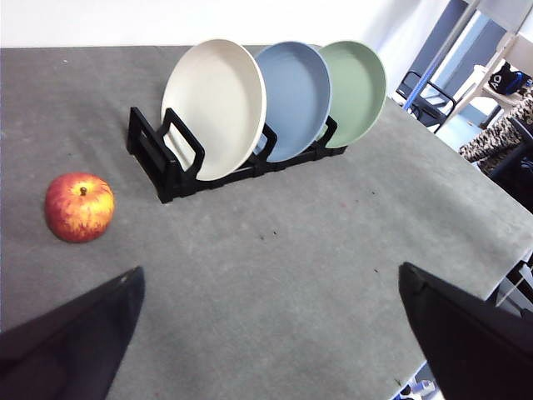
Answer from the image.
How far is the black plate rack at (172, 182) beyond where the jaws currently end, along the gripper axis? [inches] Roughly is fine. 15 in.
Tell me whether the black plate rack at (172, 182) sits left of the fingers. yes
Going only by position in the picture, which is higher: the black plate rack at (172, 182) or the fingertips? In the picture, the black plate rack at (172, 182) appears higher than the fingertips.
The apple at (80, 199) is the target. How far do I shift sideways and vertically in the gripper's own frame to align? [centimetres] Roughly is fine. The sideways and vertical offset from the gripper's axis to the apple at (80, 199) is 21 cm left and 7 cm down.
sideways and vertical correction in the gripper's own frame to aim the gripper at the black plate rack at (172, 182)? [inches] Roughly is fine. Move the gripper 5 in left and 3 in down.
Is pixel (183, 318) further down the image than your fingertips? Yes.
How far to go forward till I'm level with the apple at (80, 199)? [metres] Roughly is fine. About 0.27 m along the axis.
